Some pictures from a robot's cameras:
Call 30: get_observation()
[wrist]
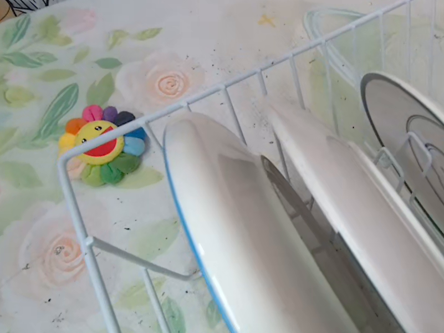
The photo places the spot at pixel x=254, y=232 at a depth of 115 millimeters.
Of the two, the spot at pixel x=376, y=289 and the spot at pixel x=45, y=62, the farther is the spot at pixel x=45, y=62.
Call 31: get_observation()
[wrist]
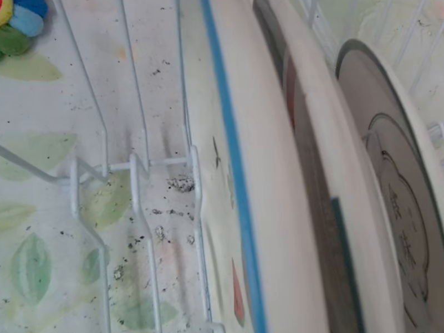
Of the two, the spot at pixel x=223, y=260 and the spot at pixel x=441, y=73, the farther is the spot at pixel x=441, y=73.
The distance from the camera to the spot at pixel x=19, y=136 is 273 millimeters.
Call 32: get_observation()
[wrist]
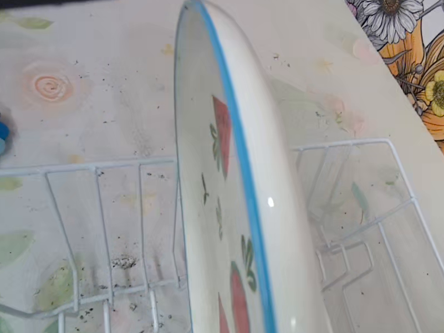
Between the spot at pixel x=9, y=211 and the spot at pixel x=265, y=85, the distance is 333 millimeters.
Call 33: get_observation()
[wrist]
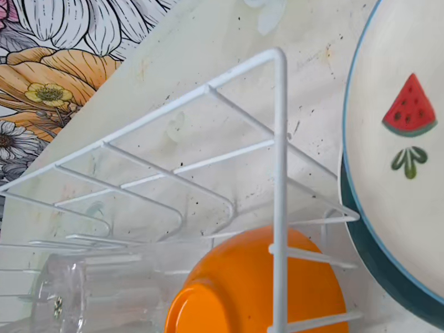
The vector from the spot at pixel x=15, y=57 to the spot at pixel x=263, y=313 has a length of 577 millimeters.
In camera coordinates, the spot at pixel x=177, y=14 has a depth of 508 millimeters.
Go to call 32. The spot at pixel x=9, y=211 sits 358 millimeters from the camera.
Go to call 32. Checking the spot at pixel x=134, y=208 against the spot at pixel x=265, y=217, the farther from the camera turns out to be the spot at pixel x=134, y=208.
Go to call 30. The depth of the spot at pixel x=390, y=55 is 381 millimeters.
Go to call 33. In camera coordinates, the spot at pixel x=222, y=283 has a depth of 194 millimeters.
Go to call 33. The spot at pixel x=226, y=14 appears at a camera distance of 419 millimeters.
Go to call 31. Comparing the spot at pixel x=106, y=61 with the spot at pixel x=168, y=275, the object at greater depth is the spot at pixel x=106, y=61.
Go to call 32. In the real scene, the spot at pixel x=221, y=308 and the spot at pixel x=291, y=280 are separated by 164 millimeters, point to point.
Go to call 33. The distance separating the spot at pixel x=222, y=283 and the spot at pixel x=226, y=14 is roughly 307 millimeters.
